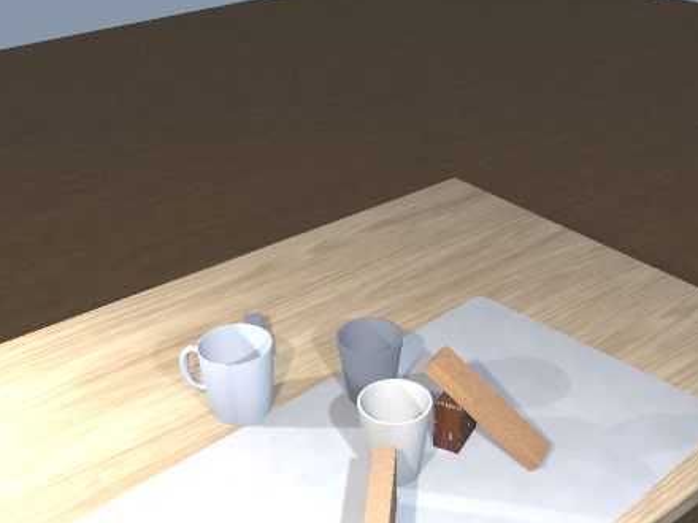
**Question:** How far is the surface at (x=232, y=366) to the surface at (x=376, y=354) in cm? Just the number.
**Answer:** 17

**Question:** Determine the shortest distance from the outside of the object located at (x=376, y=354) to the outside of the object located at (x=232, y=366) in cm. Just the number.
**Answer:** 8

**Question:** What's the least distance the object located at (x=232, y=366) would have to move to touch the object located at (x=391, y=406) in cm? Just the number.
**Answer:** 14

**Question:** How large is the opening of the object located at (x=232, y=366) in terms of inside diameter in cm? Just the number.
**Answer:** 9

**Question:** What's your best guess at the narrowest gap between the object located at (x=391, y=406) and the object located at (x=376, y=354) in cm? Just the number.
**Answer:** 6

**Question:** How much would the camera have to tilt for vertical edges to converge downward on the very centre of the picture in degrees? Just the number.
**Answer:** 61

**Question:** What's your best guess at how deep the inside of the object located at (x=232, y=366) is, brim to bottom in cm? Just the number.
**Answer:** 9

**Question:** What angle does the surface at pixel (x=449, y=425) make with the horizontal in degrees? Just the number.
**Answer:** 90

